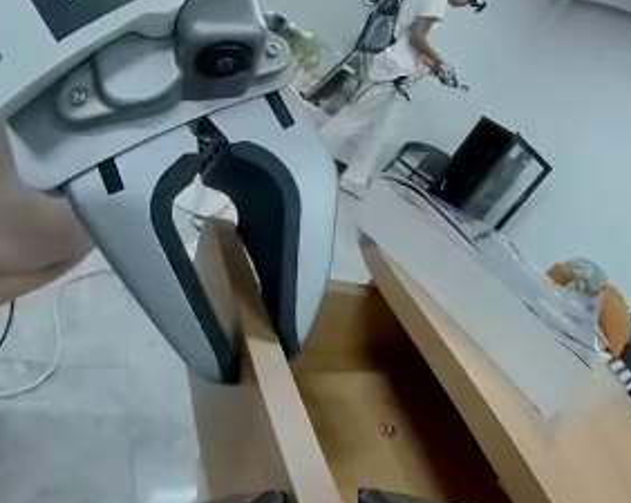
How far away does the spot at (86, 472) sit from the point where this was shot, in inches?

14.0 inches.

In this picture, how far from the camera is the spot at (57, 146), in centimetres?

9.8 centimetres.

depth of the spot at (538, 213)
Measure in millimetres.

2377 millimetres.

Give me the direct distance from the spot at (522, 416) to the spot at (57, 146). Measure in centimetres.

22.4 centimetres.

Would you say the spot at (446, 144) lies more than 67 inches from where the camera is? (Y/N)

Y.

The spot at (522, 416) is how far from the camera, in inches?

5.4 inches.

